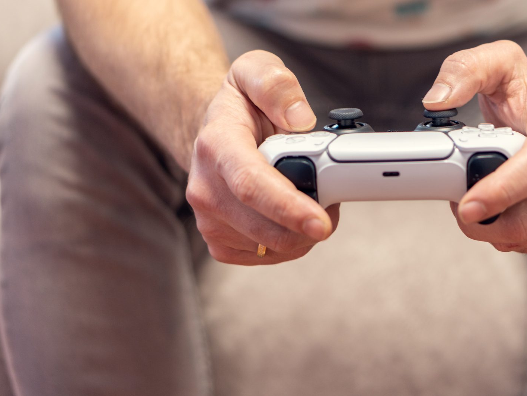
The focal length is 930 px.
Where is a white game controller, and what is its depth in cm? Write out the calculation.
Position in the image: (391, 158)
Edges: (270, 163), (518, 148)
Size in the image = sqrt((518 - 270)^2 + (163 - 148)^2) = 248 px
Physical size ≈ 14.2 cm
Depth = focal length * physical size / size in the image = 930 * 14.2 / 248 = 53.2 cm
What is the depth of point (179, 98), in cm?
66.3
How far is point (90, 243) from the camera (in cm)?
71.3
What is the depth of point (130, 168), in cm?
75.1
